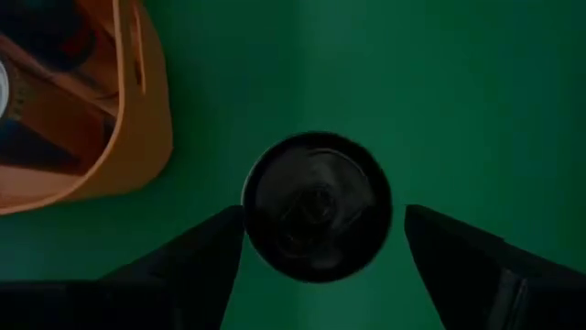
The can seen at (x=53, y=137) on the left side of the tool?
yes
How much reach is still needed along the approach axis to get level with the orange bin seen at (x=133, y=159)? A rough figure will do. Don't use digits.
seven centimetres
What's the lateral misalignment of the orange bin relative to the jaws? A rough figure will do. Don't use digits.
left: eleven centimetres
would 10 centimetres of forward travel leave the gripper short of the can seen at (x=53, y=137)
no
